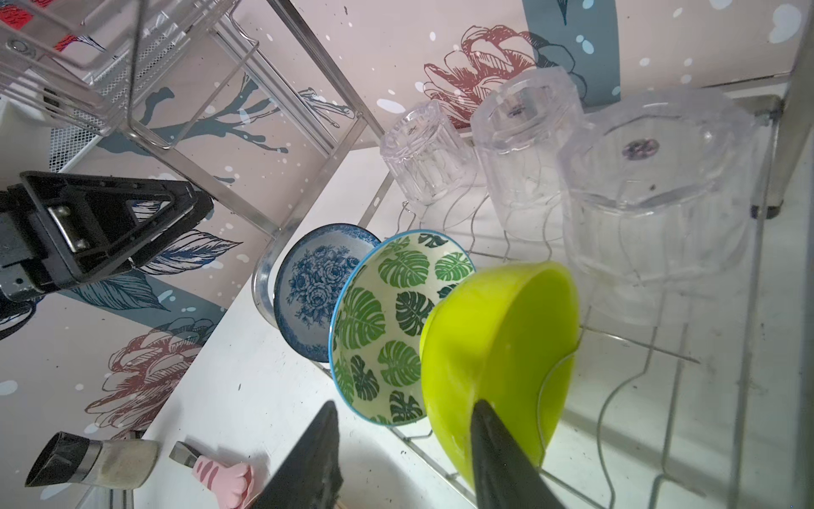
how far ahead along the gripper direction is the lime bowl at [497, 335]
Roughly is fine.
about 1 inch
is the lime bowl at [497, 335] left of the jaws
no
